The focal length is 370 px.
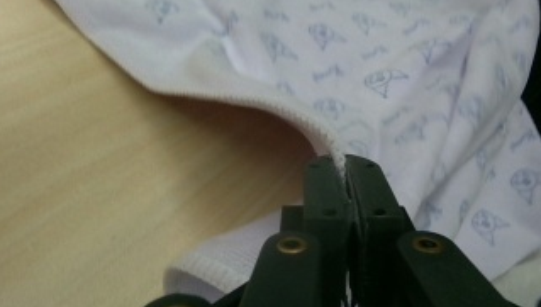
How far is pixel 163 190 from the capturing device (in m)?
0.164

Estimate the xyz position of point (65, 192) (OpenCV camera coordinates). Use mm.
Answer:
(-81, 16, 153)

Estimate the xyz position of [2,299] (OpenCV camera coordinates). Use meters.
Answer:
(-0.088, 0.048, 0.127)

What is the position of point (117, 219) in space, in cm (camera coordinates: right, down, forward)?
(-6.1, 2.7, 15.2)

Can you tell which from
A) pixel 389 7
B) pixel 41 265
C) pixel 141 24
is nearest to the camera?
pixel 41 265

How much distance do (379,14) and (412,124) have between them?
0.152m

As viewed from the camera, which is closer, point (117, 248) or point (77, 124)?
point (117, 248)

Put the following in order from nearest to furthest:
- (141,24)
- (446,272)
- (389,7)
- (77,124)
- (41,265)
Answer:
(446,272) < (41,265) < (77,124) < (141,24) < (389,7)

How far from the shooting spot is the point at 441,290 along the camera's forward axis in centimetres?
5.6

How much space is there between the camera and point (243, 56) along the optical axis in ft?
0.717

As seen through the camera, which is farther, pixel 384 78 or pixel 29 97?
pixel 384 78

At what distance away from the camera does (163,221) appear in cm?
15.6

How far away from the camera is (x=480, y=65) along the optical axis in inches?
8.53

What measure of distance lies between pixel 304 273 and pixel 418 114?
158mm

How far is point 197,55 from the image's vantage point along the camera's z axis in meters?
0.208

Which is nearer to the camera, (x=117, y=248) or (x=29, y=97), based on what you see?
(x=117, y=248)

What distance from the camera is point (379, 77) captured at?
23.6cm

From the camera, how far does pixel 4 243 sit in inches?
5.37

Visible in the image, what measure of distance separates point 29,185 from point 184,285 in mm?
78

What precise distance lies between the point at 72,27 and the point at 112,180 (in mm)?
99

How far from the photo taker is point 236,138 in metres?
0.192

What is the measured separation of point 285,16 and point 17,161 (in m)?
0.187

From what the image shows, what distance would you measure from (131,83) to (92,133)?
36 millimetres
